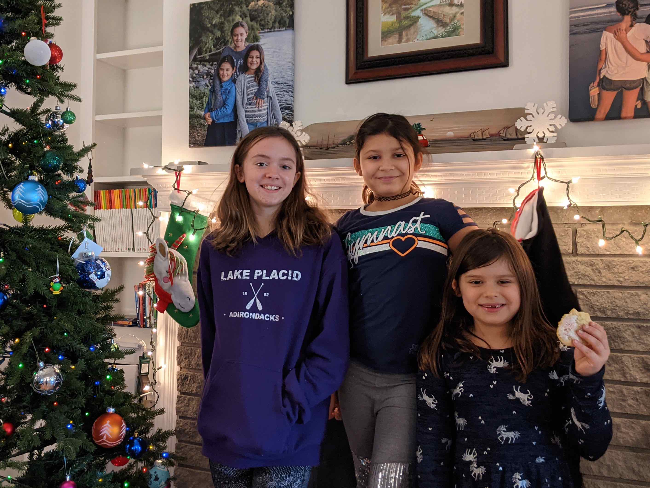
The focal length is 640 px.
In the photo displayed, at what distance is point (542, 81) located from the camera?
2.24 meters

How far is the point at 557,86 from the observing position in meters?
2.22

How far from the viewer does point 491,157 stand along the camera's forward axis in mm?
2160

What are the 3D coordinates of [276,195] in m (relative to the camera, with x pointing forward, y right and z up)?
(1.62, -0.12, 0.12)

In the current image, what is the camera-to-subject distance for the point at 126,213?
307 centimetres

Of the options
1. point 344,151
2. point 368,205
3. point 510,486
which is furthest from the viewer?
point 344,151

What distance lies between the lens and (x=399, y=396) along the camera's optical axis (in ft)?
5.35

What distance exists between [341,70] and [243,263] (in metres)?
1.19

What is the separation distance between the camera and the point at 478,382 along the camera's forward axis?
1.51 metres

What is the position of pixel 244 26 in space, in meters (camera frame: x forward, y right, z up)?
(2.63, -0.34, 0.91)

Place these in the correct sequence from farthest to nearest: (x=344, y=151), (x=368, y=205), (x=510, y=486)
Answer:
1. (x=344, y=151)
2. (x=368, y=205)
3. (x=510, y=486)

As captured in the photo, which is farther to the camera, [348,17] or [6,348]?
[348,17]

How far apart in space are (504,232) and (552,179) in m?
0.65

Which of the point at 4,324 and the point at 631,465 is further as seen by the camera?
the point at 631,465

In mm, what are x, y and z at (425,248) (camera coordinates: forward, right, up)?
(1680, 258, -10)

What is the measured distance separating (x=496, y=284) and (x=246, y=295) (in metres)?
0.59

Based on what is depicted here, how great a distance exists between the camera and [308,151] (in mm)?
2478

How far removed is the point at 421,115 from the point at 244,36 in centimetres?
84

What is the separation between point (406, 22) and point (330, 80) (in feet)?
1.20

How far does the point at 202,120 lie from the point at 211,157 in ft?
0.55

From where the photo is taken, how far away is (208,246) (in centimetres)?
169

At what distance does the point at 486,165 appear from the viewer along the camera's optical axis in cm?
217

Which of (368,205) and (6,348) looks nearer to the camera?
(6,348)
